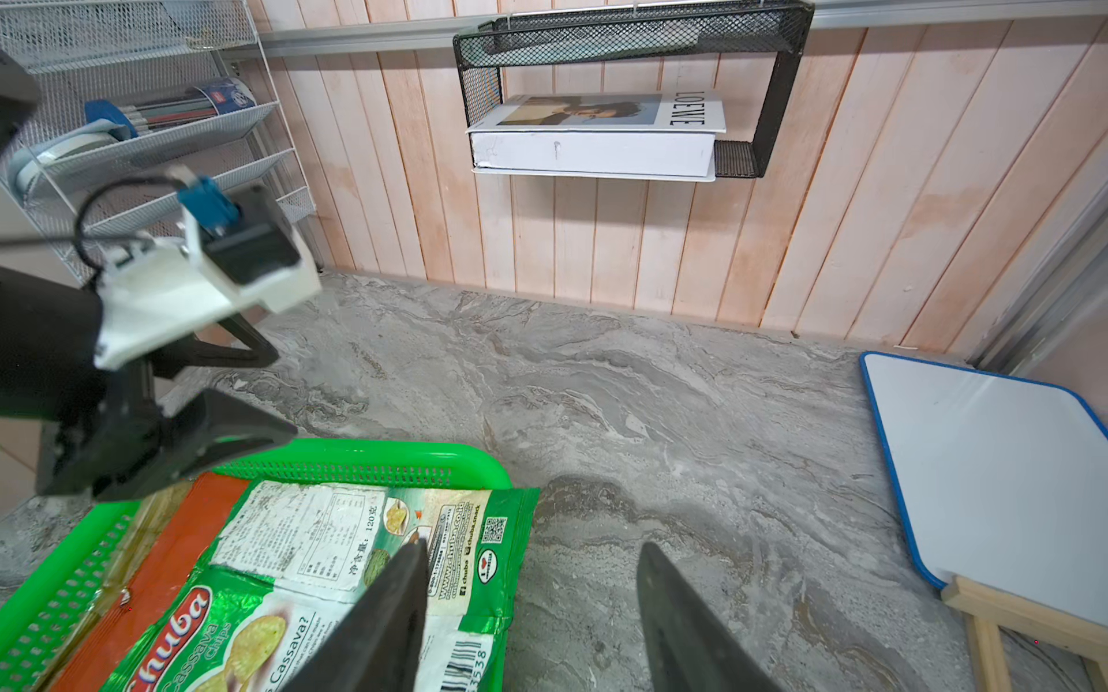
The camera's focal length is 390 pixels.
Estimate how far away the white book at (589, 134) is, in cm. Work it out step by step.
Actual span ≈ 25.8 cm
Edges: (470, 134), (715, 134)
Apparent span = 715 - 470 = 245 px
Distance from the camera = focal length · actual span / apparent span = 390 · 25.8 / 245 = 41.1 cm
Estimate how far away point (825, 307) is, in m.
0.594
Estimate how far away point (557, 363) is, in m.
0.586
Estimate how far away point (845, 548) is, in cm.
37.3
